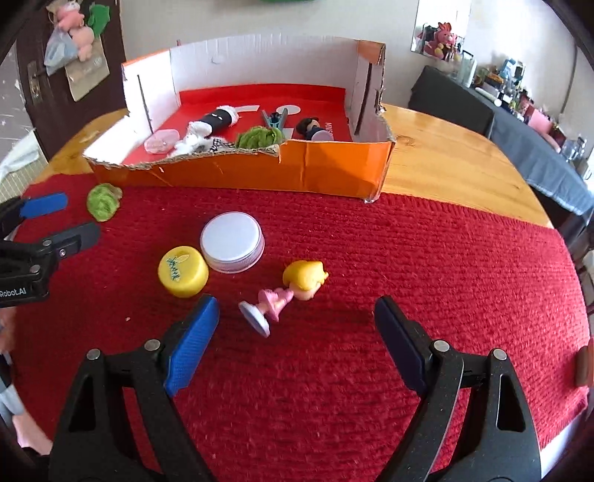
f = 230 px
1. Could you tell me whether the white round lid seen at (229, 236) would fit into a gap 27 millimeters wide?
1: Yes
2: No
2: No
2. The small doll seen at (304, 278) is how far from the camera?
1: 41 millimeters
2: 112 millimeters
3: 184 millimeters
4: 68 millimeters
2: 112 millimeters
